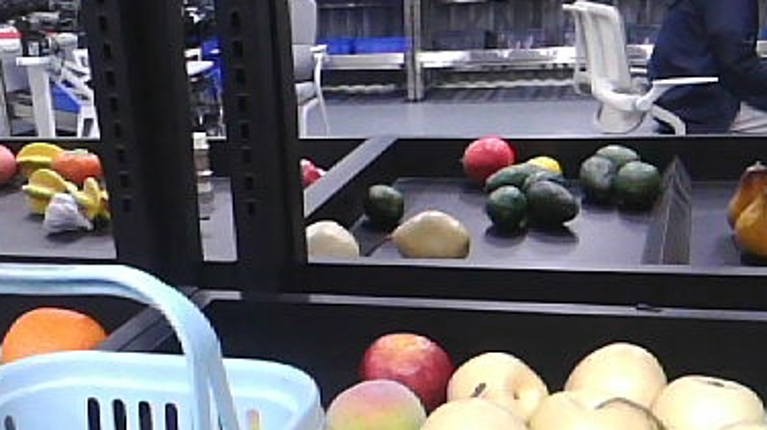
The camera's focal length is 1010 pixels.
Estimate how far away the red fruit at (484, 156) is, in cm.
156.5
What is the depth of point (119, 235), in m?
1.001
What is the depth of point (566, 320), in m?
0.872
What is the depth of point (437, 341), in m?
0.909
